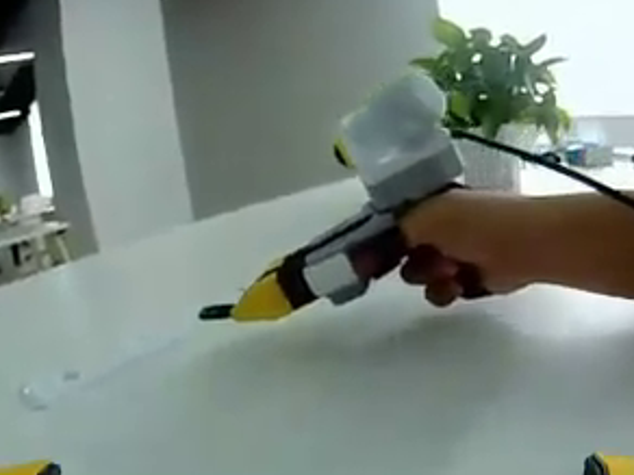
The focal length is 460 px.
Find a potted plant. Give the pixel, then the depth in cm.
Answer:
(489,85), 78.8 cm

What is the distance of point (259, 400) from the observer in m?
0.253

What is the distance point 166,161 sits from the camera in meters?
2.530

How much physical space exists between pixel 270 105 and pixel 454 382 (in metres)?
2.805

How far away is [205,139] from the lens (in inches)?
129.47

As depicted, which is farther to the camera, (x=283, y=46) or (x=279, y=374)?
(x=283, y=46)

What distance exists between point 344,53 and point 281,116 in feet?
1.957

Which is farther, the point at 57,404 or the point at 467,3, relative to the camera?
the point at 467,3

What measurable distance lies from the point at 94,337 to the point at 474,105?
2.336 ft

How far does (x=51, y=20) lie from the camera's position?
7.052 feet

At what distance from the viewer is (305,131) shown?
108.13 inches

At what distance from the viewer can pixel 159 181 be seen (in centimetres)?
250.0

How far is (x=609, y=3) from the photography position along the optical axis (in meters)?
1.610

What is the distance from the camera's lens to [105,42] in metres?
2.251

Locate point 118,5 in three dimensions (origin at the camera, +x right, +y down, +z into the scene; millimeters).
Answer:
(-1165, -1384, 2290)

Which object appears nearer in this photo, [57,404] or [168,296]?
[57,404]

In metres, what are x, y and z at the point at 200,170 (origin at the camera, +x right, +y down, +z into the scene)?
(-0.878, -0.513, 3.390)

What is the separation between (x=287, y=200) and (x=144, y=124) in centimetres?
169.2
